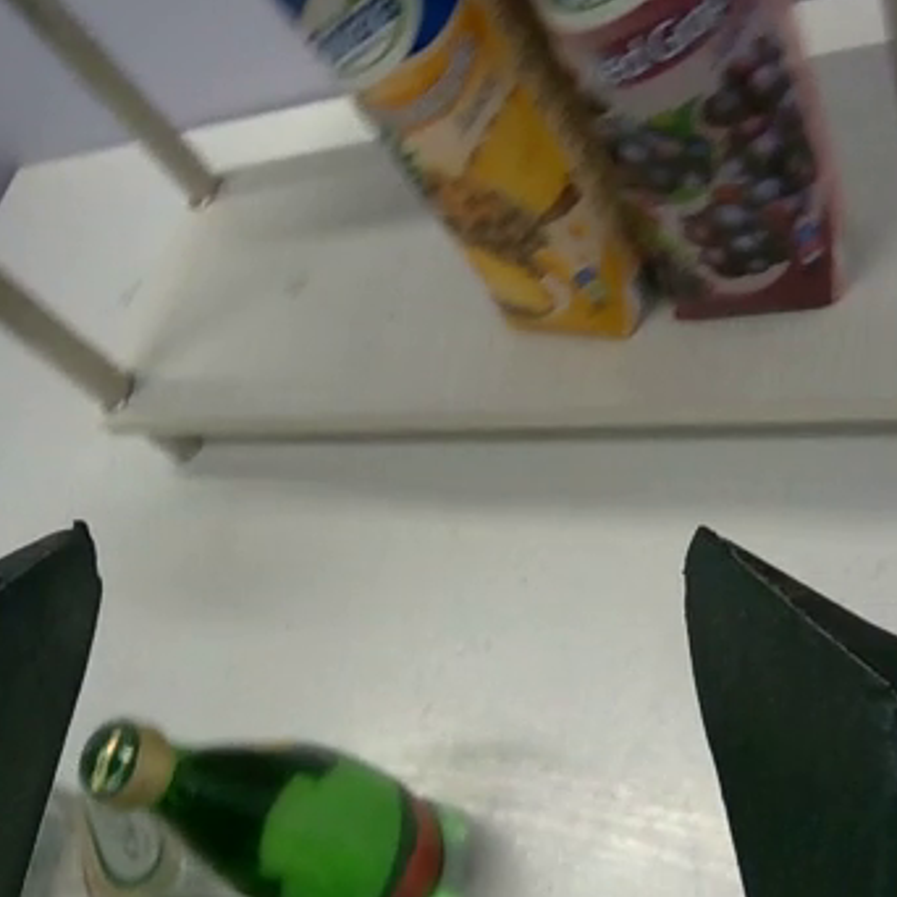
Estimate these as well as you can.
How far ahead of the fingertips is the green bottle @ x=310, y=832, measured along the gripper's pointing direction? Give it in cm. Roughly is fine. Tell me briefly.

Around 5 centimeters to go.

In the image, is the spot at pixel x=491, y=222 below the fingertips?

No.

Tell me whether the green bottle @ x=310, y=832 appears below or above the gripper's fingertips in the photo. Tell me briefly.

In the photo, the green bottle @ x=310, y=832 is below the gripper's fingertips.

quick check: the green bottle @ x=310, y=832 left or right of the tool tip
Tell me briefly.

My answer: left.

